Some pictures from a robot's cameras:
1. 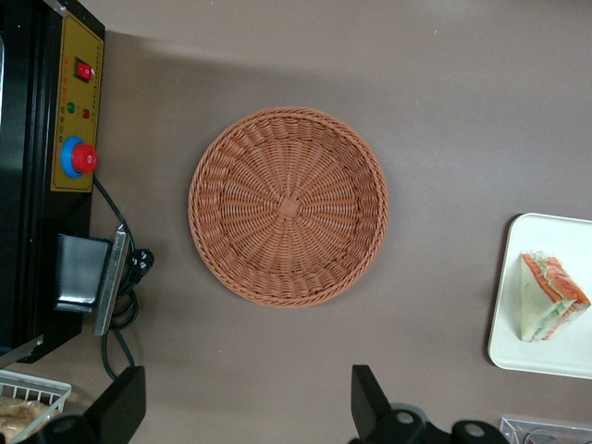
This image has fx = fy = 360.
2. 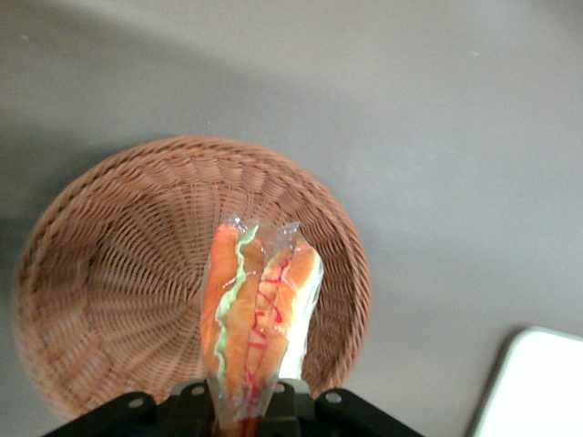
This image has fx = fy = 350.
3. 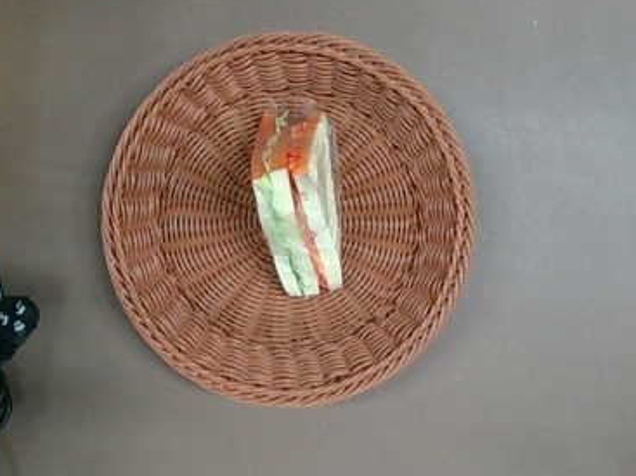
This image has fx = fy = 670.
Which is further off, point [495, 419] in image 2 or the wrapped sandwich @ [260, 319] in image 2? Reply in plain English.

Point [495, 419] in image 2 is the farther one.

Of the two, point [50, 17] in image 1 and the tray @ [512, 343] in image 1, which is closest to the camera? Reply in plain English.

Should be point [50, 17] in image 1.

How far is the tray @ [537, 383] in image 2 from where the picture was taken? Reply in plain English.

43.8 centimeters, roughly.

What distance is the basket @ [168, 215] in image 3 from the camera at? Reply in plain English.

Maybe 55.8 centimeters.

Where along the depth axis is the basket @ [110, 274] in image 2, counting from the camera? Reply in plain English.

Estimated at 31.3 centimeters.

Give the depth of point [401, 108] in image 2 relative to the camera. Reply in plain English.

The depth is 35.0 centimeters.

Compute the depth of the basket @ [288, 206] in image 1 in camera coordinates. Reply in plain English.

The basket @ [288, 206] in image 1 sits about 55.8 centimeters away.

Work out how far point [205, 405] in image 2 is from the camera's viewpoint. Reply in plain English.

10.6 centimeters.

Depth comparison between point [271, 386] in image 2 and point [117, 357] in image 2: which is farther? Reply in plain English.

Point [117, 357] in image 2, by depth.

